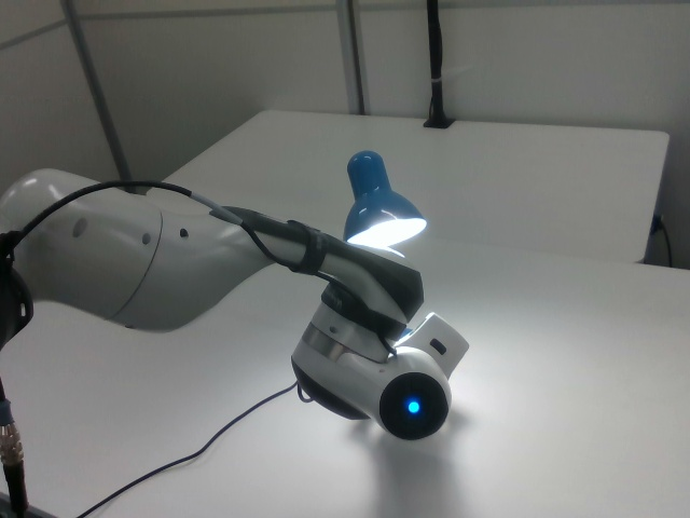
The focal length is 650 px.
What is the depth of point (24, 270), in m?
0.500
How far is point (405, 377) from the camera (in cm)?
64.7
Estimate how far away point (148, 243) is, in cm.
54.0
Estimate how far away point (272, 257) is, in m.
0.616
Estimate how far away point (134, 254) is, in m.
0.532
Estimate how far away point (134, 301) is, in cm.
54.4
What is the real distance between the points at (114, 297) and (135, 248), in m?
0.044
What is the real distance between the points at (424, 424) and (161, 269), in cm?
29.8
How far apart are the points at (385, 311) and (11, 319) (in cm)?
35.2
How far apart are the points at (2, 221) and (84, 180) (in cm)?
7.0
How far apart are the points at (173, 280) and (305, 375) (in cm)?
20.3
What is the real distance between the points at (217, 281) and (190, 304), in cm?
3.1
